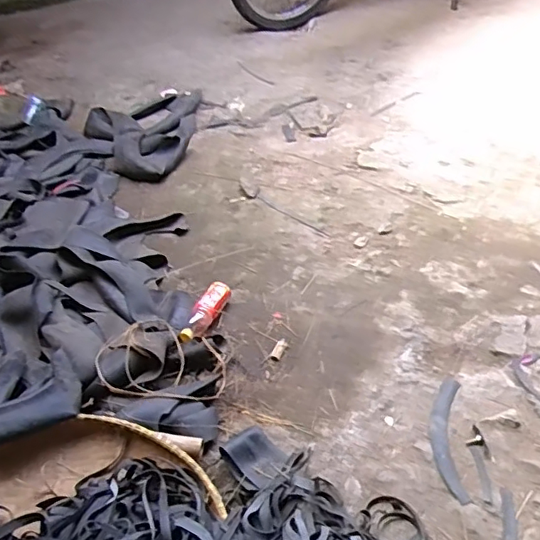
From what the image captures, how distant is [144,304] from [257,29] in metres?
1.585

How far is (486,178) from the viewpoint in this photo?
63.77 inches

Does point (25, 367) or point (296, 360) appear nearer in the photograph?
point (25, 367)

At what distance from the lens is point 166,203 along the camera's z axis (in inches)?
63.62

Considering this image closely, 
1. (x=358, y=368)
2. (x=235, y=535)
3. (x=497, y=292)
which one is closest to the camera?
(x=235, y=535)

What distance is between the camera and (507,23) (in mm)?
2250

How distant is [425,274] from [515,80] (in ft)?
3.218

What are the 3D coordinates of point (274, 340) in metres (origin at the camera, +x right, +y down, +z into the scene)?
(0.009, 0.162, 1.252)

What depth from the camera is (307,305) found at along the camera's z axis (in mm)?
1335

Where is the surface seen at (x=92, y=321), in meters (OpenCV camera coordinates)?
(-0.393, 0.115, 1.210)

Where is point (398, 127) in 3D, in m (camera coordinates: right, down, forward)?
(0.409, -0.448, 1.877)

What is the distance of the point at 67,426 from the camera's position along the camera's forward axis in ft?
2.989

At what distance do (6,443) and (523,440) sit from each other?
89.3 centimetres

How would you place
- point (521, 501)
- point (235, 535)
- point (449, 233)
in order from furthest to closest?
point (449, 233) → point (521, 501) → point (235, 535)

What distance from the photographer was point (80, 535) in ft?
2.592

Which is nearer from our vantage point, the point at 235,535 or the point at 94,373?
the point at 235,535

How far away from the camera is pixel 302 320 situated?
1297 mm

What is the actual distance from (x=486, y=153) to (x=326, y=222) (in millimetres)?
557

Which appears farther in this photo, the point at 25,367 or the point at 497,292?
the point at 497,292

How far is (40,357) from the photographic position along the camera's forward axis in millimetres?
1087

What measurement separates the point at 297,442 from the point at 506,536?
0.382 metres

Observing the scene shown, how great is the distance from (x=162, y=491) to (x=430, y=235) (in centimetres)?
97.4

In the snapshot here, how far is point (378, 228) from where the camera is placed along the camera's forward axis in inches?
60.37
